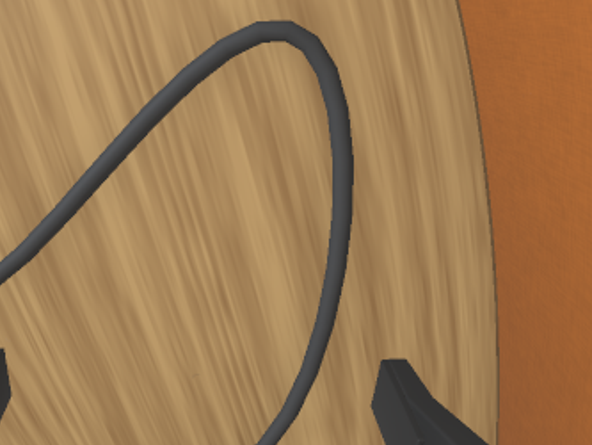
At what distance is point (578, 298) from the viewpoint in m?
0.721

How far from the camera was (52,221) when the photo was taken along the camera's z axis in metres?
0.159

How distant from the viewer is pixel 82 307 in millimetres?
177

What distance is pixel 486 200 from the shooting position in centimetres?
18.0

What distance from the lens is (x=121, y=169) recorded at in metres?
0.162

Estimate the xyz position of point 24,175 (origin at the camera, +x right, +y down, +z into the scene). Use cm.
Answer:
(-8.1, -1.4, 15.9)

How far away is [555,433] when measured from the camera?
2.844 feet

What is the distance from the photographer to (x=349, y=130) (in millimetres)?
161

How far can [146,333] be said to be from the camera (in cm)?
18.3

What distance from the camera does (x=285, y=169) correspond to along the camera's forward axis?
16.8 centimetres
